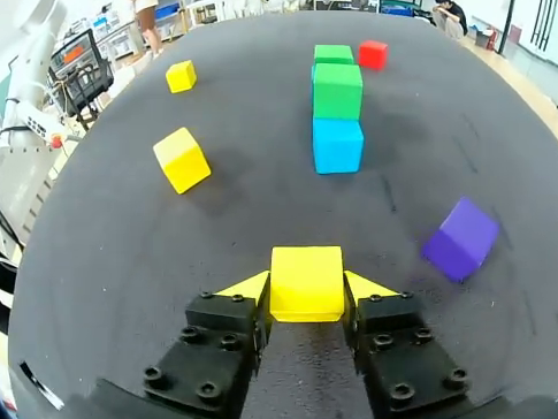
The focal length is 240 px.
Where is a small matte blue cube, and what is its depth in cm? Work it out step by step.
Position in the image: (337, 137)
Edge pixels: (338, 120), (338, 173)
Apparent size = 173 - 120 = 53 px
True size ≈ 3.6 cm
Distance from the camera = focal length * true size / apparent size = 240 * 3.6 / 53 = 16.3 cm
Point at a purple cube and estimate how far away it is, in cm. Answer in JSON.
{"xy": [458, 249], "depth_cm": 10.2}
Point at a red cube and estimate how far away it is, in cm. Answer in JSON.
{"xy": [373, 51], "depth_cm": 26.3}
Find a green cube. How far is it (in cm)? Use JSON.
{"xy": [337, 82], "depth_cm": 13.7}
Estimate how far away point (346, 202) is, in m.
0.154
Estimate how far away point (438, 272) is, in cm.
12.2
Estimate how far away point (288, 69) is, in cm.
28.0
